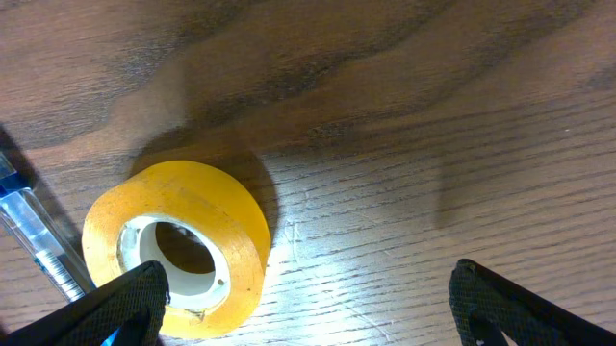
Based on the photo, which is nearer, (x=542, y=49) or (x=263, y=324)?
(x=542, y=49)

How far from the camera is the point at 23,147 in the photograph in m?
0.099

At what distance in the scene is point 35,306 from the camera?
4.71 inches

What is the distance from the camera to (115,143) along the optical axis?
0.322ft

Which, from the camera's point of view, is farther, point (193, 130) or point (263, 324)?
point (263, 324)

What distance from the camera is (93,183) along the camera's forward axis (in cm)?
10.3

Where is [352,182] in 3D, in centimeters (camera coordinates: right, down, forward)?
(1.5, 0.3, 10.2)

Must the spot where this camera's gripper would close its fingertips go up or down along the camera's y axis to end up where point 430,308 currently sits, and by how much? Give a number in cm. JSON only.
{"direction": "down", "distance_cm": 1.8}

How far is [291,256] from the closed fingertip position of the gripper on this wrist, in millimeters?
18

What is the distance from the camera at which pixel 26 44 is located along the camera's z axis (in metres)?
0.089

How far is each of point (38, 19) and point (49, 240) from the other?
0.069 meters

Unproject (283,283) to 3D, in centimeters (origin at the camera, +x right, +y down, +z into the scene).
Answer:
(-0.8, 4.1, 11.5)

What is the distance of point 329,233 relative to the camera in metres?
0.108

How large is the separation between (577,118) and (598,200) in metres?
0.031

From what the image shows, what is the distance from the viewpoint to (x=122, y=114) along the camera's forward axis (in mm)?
95

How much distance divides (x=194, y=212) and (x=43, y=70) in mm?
64

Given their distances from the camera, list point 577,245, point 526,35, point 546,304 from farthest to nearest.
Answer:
point 577,245 → point 526,35 → point 546,304

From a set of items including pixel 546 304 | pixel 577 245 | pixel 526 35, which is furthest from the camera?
pixel 577 245

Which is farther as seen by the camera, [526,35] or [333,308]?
[333,308]

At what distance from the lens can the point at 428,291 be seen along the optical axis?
0.116 m

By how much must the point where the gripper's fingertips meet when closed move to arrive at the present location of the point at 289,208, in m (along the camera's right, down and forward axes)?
(-0.005, -0.023, 0.010)

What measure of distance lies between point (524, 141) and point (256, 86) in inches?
3.33

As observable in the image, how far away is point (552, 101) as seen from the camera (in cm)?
9.3

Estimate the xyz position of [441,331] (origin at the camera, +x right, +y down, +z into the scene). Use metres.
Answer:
(0.054, 0.063, 0.122)

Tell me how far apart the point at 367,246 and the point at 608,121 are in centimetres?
8.4

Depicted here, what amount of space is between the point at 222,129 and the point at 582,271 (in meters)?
0.137

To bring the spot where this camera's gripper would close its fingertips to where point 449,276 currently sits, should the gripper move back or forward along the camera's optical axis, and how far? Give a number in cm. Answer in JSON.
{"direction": "forward", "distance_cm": 1.9}
